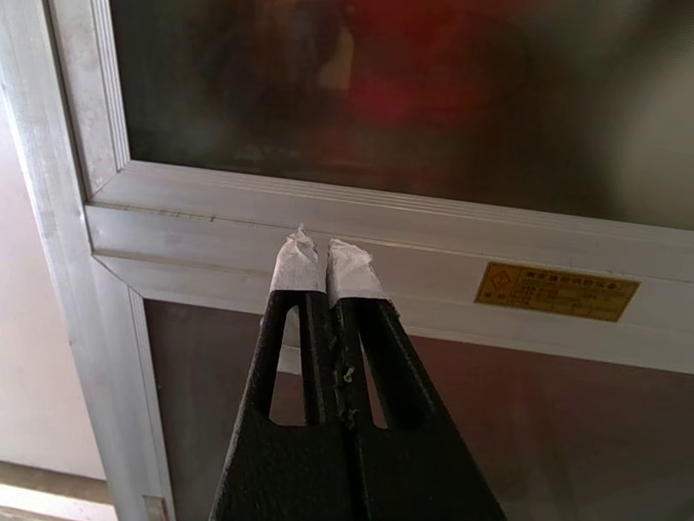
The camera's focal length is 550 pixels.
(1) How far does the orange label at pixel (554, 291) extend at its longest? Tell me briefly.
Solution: 9.2 centimetres or so.
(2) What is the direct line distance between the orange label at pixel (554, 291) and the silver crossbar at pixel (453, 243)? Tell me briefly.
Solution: Roughly 7.3 centimetres in a straight line.
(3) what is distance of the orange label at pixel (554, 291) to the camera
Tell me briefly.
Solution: That's 34.8 centimetres.
